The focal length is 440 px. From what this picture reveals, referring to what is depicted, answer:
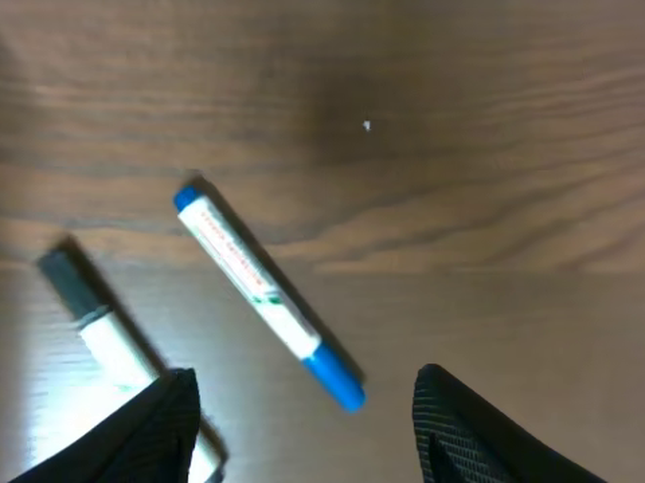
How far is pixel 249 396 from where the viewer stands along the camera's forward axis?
0.22 meters

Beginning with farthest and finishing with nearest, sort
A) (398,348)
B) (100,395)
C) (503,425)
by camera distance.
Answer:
(398,348)
(100,395)
(503,425)

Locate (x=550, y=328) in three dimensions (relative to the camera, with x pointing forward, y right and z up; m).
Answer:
(0.253, 0.129, -0.049)

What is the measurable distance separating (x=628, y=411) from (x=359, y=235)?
0.20 m

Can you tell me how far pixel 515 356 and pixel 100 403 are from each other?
8.72 inches

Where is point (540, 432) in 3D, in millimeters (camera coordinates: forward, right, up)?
(254, 125, -110)

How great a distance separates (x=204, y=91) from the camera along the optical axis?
212 mm

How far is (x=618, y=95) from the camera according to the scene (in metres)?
0.26

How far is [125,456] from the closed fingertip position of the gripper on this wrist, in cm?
4.1

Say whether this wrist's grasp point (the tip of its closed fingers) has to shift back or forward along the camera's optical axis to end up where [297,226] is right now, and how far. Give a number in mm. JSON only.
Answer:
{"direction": "forward", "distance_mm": 128}

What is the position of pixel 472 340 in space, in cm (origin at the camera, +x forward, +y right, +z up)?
(24.4, 8.2, -5.4)

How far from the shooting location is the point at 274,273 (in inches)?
8.73

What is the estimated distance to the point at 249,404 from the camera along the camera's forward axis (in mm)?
221

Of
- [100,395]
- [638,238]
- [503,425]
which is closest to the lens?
[503,425]

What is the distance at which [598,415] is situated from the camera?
10.29 inches

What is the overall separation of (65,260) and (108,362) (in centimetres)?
5.1

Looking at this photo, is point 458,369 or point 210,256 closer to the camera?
point 210,256

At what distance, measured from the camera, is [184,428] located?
0.290ft

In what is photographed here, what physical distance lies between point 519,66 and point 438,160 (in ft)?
0.23

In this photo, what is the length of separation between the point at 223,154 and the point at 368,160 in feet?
0.24

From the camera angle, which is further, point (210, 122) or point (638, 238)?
point (638, 238)

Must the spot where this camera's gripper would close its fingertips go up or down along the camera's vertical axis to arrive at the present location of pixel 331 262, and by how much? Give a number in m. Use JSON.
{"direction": "up", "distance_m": 0.024}

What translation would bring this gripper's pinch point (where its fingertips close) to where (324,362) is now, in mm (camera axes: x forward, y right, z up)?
(121, 5, -26)

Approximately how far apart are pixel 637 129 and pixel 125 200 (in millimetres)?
287

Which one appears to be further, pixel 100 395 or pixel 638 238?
pixel 638 238

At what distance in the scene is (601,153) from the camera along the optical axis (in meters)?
0.26

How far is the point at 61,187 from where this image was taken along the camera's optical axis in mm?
200
